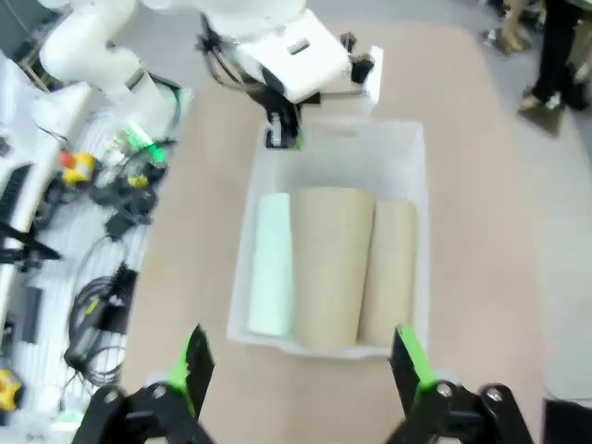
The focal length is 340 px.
Input: Next, the distance between the spot at x=390, y=166 and the basket at x=422, y=185.
Output: That's roughly 124 mm.
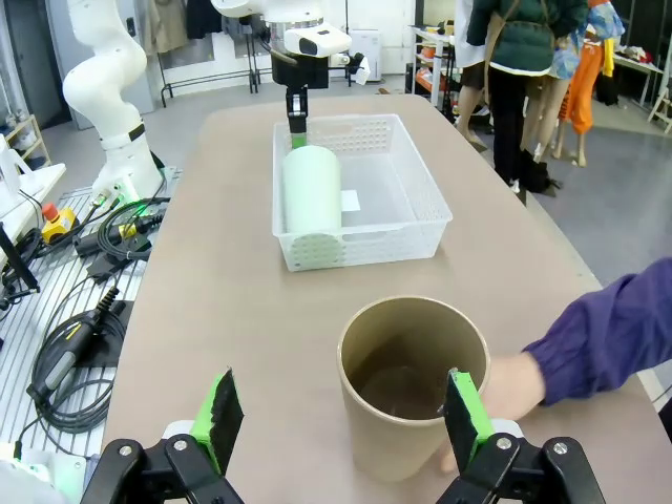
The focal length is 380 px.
Input: Next, the distance between the white lattice basket at x=420, y=179 and the pale mint green cup at x=313, y=188.
Output: That's roughly 157 mm.
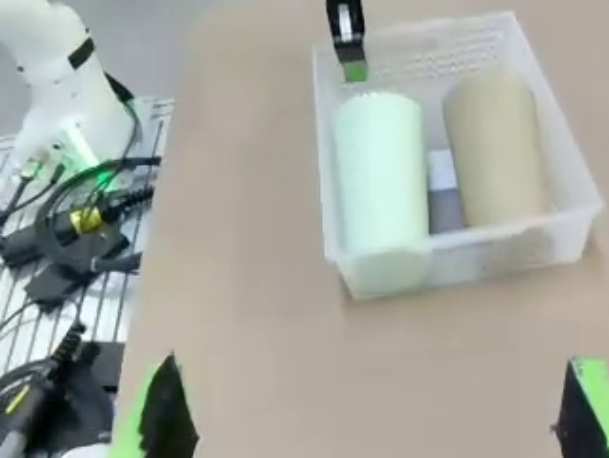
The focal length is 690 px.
Input: Next, the distance between the basket at x=471, y=251 and the brown cup at x=499, y=147.
Output: That's roughly 95 mm.
